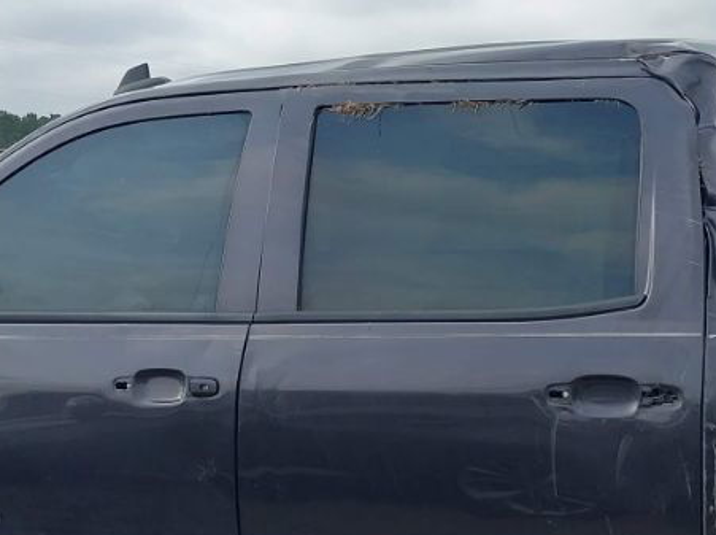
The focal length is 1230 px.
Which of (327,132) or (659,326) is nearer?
(659,326)

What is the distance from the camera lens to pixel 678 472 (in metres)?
2.57

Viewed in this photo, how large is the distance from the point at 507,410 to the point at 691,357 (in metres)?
0.42

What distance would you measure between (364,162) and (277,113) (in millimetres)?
275

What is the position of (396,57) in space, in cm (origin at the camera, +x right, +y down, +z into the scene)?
(11, -57, 335)

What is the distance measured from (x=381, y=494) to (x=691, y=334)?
80 cm

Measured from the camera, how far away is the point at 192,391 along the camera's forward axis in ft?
9.83

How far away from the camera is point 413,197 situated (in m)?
2.99

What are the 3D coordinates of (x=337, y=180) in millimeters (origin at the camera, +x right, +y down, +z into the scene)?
(-49, -217, 3080)

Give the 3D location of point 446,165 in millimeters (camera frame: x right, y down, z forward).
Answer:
(218, -245, 2977)

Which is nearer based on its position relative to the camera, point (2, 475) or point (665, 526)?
point (665, 526)

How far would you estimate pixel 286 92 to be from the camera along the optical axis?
125 inches

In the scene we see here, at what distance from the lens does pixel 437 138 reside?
3.00m

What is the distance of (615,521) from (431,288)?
2.30 ft

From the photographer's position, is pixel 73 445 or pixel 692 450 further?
pixel 73 445

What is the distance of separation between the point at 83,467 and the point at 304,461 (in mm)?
610

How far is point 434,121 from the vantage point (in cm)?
301

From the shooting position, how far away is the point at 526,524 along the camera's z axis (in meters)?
2.71

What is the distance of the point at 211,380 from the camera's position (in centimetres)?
298

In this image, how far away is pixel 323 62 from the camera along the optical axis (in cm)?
345

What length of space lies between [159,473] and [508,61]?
4.37 ft
